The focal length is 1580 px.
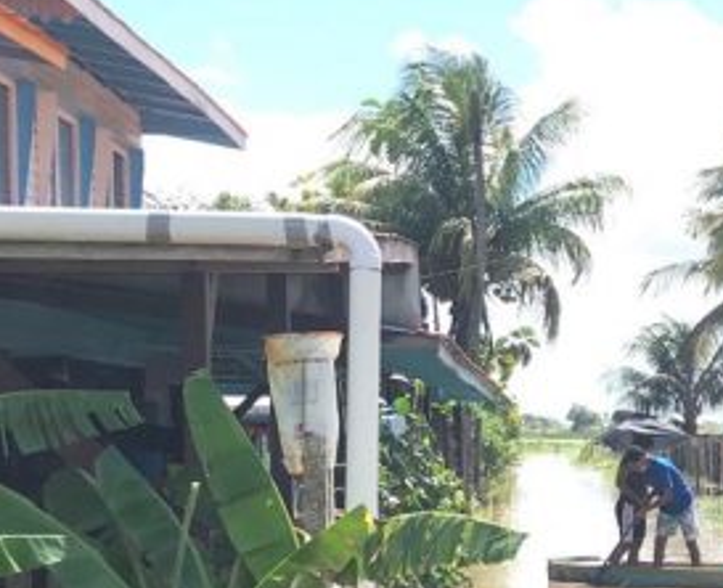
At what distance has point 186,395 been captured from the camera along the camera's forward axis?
709cm

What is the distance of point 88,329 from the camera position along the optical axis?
11.1 meters

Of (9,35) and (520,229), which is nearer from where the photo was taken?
(9,35)

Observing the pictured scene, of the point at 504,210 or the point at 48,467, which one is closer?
the point at 48,467

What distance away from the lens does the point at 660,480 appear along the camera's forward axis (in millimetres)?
17184

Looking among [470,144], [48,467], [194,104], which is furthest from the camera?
[470,144]

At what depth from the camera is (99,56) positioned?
13.0 metres

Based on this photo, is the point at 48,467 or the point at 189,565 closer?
the point at 189,565

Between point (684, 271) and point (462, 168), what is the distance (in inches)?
219

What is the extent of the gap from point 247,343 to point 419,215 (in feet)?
74.3

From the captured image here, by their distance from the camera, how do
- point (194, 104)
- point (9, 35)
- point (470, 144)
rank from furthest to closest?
point (470, 144) > point (194, 104) > point (9, 35)

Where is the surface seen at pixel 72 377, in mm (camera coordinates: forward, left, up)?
(13166, 2380, -691)

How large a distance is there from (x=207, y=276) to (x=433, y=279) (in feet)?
91.0

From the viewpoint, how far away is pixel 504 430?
40.7 meters

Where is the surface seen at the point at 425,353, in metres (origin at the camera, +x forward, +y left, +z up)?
(11.92, -0.48, -0.45)

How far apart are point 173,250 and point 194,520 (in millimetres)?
1571

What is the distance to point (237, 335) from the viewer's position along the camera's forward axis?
1225 cm

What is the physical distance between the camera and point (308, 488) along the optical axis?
7.08m

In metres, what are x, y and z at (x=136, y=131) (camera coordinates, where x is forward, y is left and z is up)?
(15.87, 2.23, 1.62)

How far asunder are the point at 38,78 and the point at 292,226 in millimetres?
6568

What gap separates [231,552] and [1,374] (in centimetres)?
165

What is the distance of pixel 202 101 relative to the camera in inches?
579

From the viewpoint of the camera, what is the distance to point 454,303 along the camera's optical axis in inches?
1376
